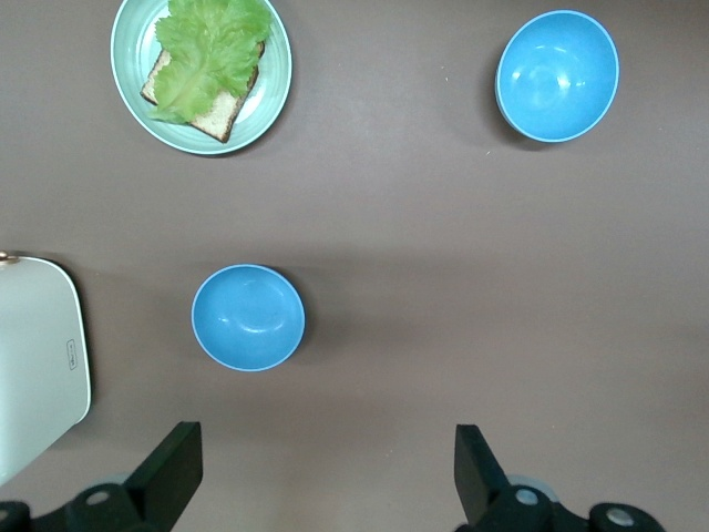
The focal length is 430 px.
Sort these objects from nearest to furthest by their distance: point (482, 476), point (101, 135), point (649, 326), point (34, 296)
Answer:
point (482, 476)
point (34, 296)
point (101, 135)
point (649, 326)

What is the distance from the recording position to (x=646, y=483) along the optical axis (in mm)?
631

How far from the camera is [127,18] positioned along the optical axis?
1.536 feet

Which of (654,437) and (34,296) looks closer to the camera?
(34,296)

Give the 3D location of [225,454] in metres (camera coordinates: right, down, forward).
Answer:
(-0.188, 0.261, 0.605)

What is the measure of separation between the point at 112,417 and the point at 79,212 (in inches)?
11.07

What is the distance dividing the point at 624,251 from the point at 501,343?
0.198 metres

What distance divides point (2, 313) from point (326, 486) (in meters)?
0.453

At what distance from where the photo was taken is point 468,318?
56.9 cm

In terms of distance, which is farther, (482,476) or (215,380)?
(215,380)

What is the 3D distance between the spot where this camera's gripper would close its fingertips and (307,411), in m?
0.453

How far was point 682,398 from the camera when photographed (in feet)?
1.979

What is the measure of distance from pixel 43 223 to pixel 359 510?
22.78 inches

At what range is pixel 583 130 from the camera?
48.3 centimetres

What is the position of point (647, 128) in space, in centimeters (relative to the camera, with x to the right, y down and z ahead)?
(35.5, -17.5, 52.2)

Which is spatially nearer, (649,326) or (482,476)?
(482,476)

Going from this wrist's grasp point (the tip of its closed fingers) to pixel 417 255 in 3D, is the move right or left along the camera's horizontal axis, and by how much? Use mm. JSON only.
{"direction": "right", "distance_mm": 86}

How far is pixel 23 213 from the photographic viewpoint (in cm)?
52.4

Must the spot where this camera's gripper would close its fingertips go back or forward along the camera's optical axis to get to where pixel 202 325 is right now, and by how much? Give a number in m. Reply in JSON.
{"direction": "forward", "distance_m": 0.351}

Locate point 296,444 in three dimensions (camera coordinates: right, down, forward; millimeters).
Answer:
(-87, 246, 604)

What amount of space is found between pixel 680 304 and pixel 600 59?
33.9 centimetres

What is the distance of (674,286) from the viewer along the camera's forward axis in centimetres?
56.6

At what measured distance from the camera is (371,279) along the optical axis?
55.5cm

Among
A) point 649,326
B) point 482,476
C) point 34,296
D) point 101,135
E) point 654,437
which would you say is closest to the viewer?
point 482,476

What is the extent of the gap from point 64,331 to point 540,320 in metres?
0.596

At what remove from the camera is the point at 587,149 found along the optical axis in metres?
0.526

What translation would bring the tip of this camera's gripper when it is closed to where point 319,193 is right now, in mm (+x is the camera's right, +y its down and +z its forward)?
(-37, -158, 365)
